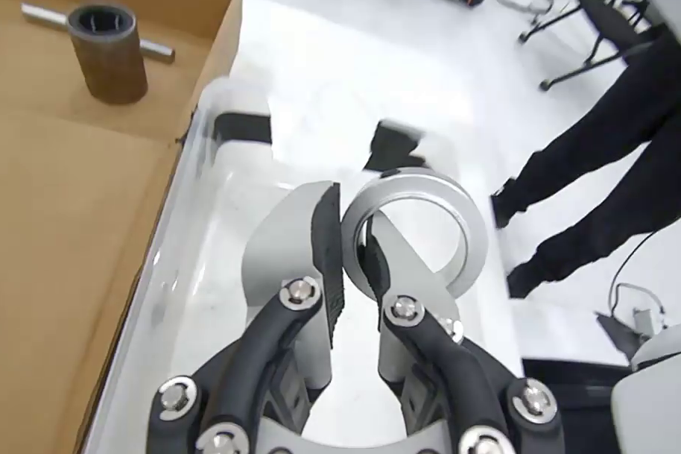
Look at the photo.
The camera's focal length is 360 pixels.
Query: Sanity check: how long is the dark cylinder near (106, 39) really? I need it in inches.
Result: 3.3
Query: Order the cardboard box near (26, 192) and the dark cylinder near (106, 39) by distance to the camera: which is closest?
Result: cardboard box
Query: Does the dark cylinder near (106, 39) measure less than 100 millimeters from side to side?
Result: Yes
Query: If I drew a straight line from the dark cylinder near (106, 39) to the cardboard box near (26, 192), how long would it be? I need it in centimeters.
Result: 14.1
